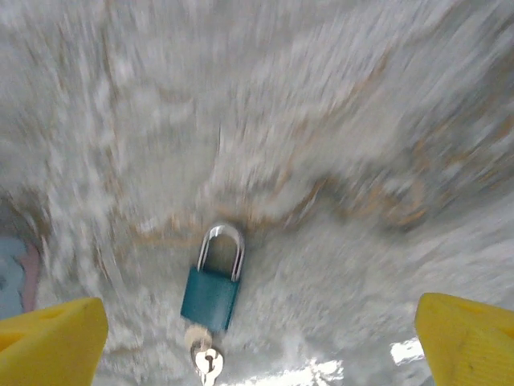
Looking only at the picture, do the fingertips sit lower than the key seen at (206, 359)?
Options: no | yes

no

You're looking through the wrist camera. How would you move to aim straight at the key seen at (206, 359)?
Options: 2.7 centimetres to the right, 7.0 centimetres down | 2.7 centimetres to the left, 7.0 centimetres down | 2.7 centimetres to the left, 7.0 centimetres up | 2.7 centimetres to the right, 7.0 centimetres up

2.7 centimetres to the left, 7.0 centimetres down

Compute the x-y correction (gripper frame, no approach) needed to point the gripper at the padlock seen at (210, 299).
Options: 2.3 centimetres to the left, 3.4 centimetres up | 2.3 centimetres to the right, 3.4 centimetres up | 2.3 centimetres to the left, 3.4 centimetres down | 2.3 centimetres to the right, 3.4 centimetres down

2.3 centimetres to the left, 3.4 centimetres down

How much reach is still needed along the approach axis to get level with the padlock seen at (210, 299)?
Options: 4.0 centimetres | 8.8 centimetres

4.0 centimetres

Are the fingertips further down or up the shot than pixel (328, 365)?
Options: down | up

up

